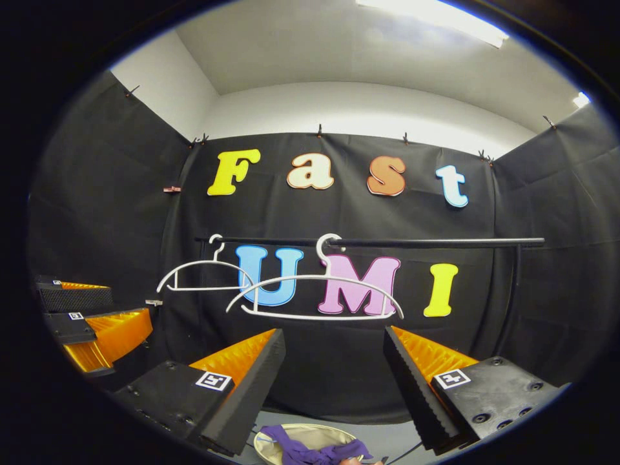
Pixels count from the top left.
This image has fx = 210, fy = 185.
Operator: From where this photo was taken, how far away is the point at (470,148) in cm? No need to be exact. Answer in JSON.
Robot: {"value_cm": 105}
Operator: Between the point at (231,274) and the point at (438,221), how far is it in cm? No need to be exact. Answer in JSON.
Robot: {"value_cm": 108}
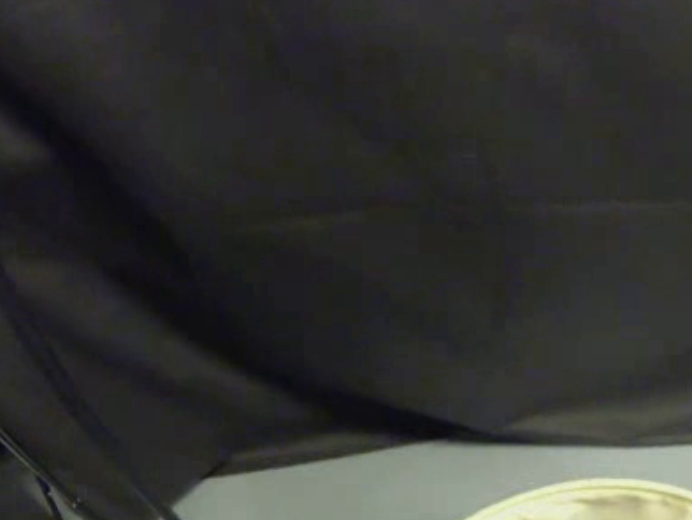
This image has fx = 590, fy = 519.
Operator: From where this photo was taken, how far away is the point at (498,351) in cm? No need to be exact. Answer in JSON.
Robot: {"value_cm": 74}
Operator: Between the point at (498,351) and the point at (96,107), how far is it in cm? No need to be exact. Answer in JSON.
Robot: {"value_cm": 61}
